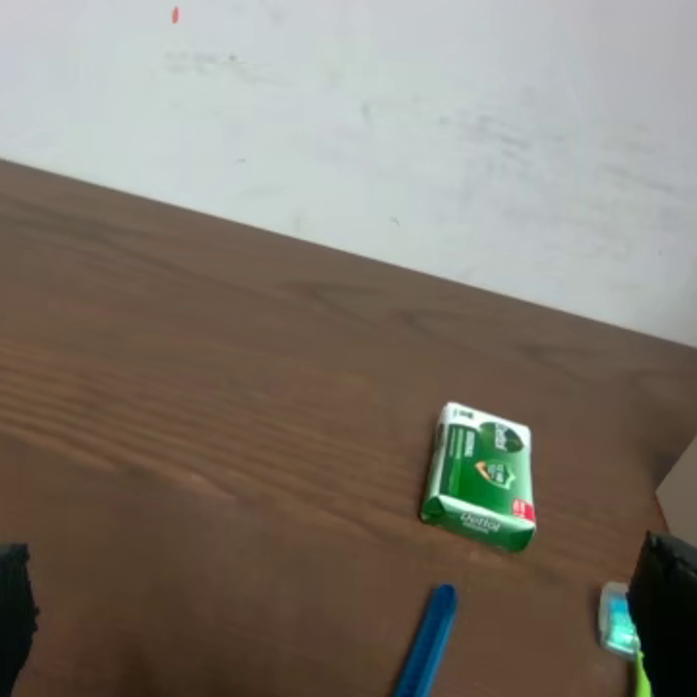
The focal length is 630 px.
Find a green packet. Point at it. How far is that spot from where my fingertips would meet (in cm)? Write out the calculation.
Where the fingertips would meet: pixel (314, 572), depth ≈ 9.5 cm
Green packet: pixel (477, 496), depth ≈ 33.1 cm
Ahead = object depth − fingertip depth = 33.1 − 9.5 = 23.6 cm
Right of the fingertips ≈ 8.3 cm
Down from the fingertips ≈ 4.3 cm
Straight-line distance = √(ahead² + right² + down²) = √(23.6² + 8.3² + 4.3²) = 25.4 cm
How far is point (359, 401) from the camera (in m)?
0.42
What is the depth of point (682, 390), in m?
0.55
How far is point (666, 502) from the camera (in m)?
0.39
